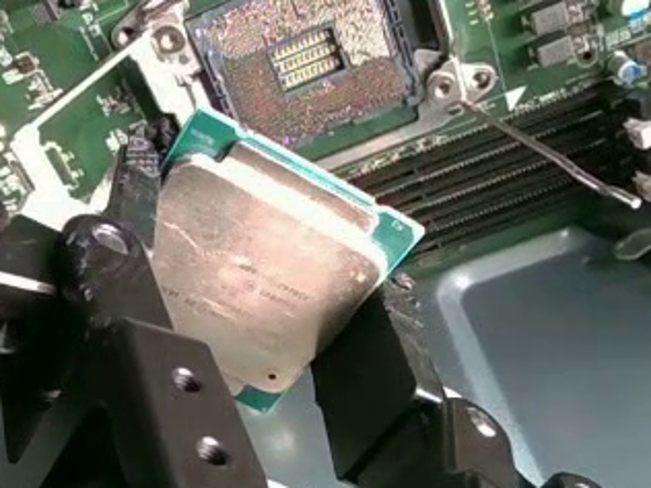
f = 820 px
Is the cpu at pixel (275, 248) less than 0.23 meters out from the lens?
Yes
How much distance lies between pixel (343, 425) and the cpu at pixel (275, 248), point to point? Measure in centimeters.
Roughly 3.3 centimeters
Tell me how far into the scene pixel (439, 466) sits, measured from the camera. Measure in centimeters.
Roughly 11.3 centimeters
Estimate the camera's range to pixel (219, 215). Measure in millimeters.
Roughly 140 millimeters
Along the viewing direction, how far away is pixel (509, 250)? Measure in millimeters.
Roughly 299 millimeters
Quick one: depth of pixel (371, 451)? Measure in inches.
Roughly 5.2 inches
